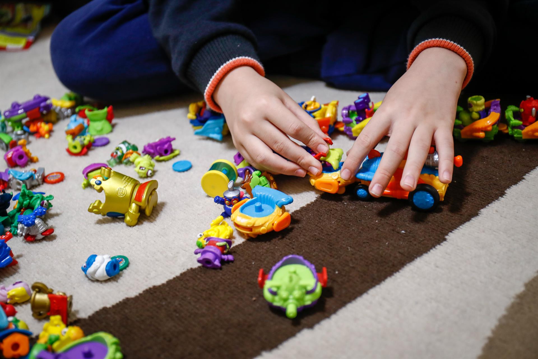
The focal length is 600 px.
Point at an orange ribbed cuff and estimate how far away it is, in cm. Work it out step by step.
Location: (446, 46)
Edges: (415, 46), (474, 63)
Size in pixels = sqrt((474 - 415)^2 + (63 - 46)^2) = 61 px
Physical size: about 5.4 cm
Depth = focal length * physical size / size in pixels = 600 * 5.4 / 61 = 53.1 cm
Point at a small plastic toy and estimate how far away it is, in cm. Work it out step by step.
Location: (393, 189)
Edges: (356, 176), (447, 184)
Size in pixels = sqrt((447 - 356)^2 + (184 - 176)^2) = 91 px
Physical size: about 7.0 cm
Depth = focal length * physical size / size in pixels = 600 * 7.0 / 91 = 46.2 cm
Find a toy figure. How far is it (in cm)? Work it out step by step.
Location: (123, 196)
Edges: (90, 183), (156, 203)
Size in pixels = sqrt((156 - 90)^2 + (203 - 183)^2) = 69 px
Physical size: about 5.5 cm
Depth = focal length * physical size / size in pixels = 600 * 5.5 / 69 = 47.8 cm
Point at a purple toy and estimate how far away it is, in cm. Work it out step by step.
Location: (29, 106)
Edges: (4, 112), (49, 101)
Size in pixels = sqrt((49 - 4)^2 + (112 - 101)^2) = 46 px
Physical size: about 5.1 cm
Depth = focal length * physical size / size in pixels = 600 * 5.1 / 46 = 66.5 cm
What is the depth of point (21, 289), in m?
0.416
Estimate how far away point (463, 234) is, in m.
0.434
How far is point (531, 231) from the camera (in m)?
0.431
